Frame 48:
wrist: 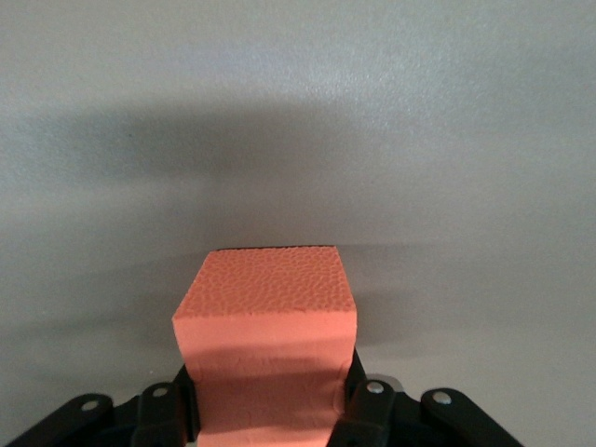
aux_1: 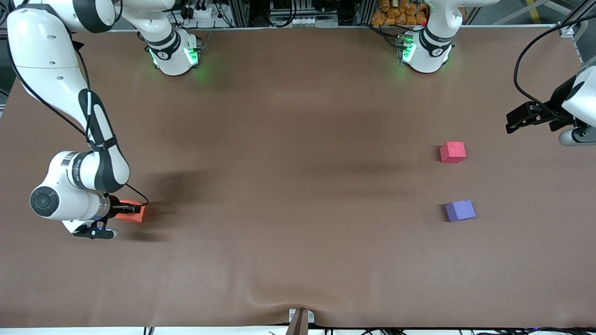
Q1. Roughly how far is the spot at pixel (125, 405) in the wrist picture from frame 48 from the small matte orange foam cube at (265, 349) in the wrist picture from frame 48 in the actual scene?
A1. Roughly 4.7 centimeters.

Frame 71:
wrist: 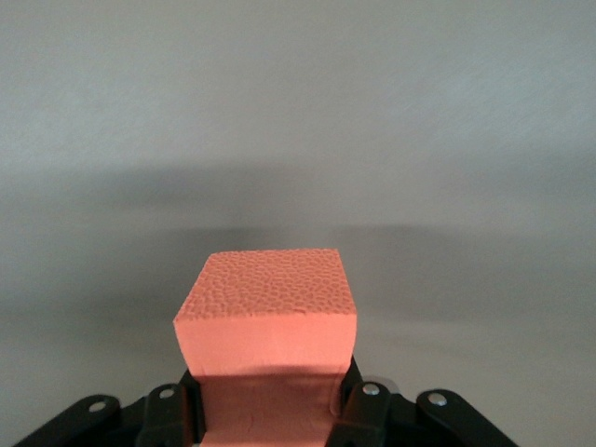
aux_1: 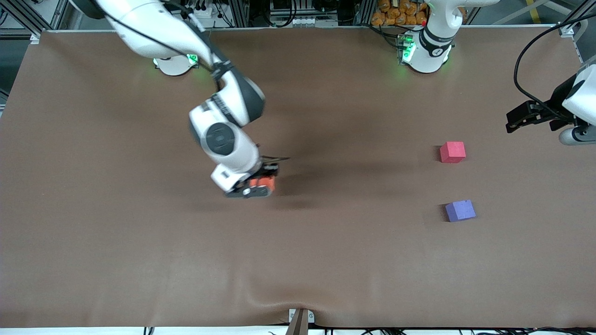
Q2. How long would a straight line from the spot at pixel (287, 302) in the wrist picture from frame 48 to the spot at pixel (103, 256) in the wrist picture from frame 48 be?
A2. I get 9.4 centimeters.

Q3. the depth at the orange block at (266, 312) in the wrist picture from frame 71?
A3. Depth: 12.3 centimeters.

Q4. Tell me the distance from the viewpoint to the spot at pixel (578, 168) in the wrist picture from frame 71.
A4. Maybe 24.0 centimeters.

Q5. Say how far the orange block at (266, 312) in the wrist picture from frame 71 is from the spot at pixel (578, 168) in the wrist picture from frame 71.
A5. Looks like 24.0 centimeters.

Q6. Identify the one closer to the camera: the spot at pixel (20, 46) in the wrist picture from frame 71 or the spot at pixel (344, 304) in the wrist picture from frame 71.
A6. The spot at pixel (344, 304) in the wrist picture from frame 71 is closer.

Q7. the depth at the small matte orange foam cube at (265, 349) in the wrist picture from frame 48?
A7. Roughly 12.7 centimeters.

